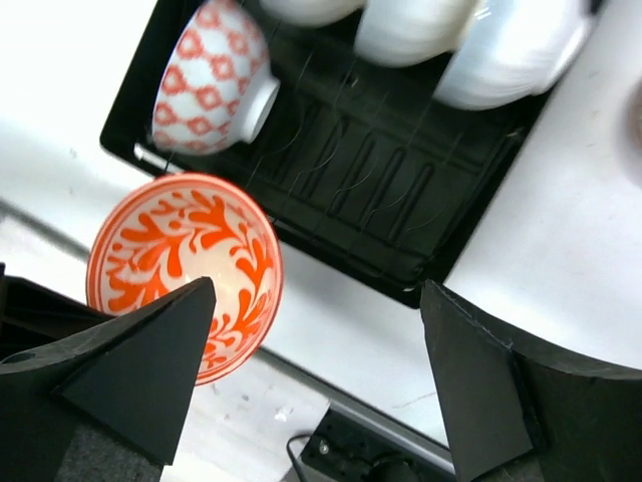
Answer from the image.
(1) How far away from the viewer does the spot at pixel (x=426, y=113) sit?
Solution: Close to 14.2 inches.
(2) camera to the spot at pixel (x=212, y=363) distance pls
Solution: 8.2 inches or so.
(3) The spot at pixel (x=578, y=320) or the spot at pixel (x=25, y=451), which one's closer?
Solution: Closer: the spot at pixel (x=25, y=451)
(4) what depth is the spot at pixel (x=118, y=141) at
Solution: The spot at pixel (x=118, y=141) sits about 12.1 inches away.
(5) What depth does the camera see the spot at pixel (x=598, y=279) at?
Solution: I'd estimate 15.8 inches.
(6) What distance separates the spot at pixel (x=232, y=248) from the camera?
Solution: Roughly 9.6 inches from the viewpoint.
